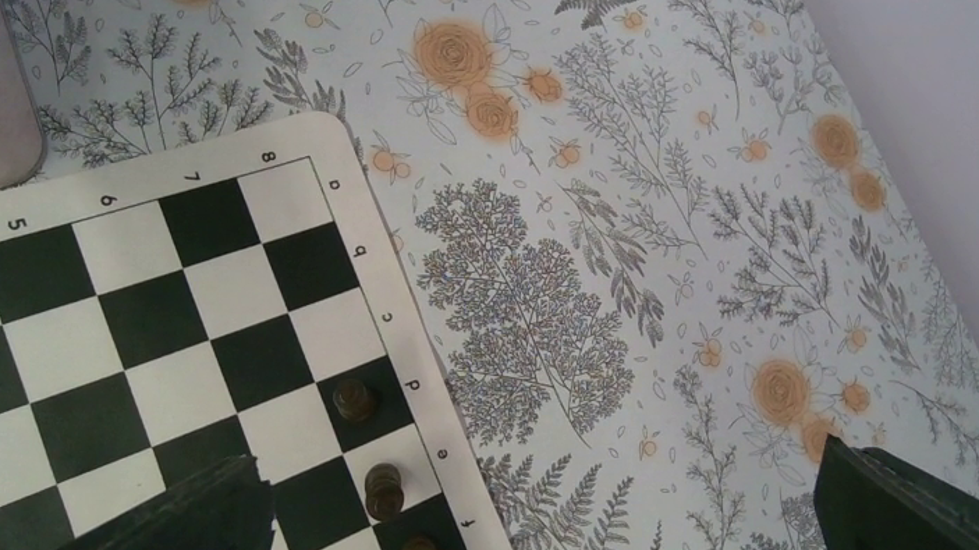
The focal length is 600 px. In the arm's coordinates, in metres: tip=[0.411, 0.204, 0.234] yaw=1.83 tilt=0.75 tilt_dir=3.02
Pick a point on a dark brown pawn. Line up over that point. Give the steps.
Dark brown pawn: pixel (383, 479)
Where the gripper would land: (420, 443)
Offset right in the picture ≈ -0.018 m
Offset up in the picture ≈ -0.015 m
Picture right, in the arm's axes = (cos(yaw), sin(yaw)) = (cos(1.83), sin(1.83)) = (-0.256, 0.967)
Picture up, in the arm's axes = (-sin(yaw), cos(yaw)) = (-0.967, -0.256)
Move = offset right × picture right + offset up × picture up = -0.018 × (-0.256, 0.967) + (-0.015) × (-0.967, -0.256) = (0.019, -0.014) m
Goal = tip + move = (0.411, 0.204) + (0.019, -0.014) = (0.430, 0.190) m
Distance to move = √(0.019² + (-0.014)²) = 0.024 m
Lined up already (within 0.02 m)? 0.024 ≥ 0.02, so no
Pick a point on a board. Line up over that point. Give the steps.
Board: pixel (178, 284)
Where the gripper would land: (420, 443)
Offset right in the picture ≈ -0.117 m
Offset up in the picture ≈ 0.074 m
Picture right, in the arm's axes = (cos(yaw), sin(yaw)) = (cos(1.83), sin(1.83)) = (-0.256, 0.967)
Picture up, in the arm's axes = (-sin(yaw), cos(yaw)) = (-0.967, -0.256)
Move = offset right × picture right + offset up × picture up = -0.117 × (-0.256, 0.967) + 0.074 × (-0.967, -0.256) = (-0.042, -0.132) m
Goal = tip + move = (0.411, 0.204) + (-0.042, -0.132) = (0.369, 0.072) m
Distance to move = √((-0.042)² + (-0.132)²) = 0.139 m
Lined up already (within 0.02 m)? 0.139 ≥ 0.02, so no
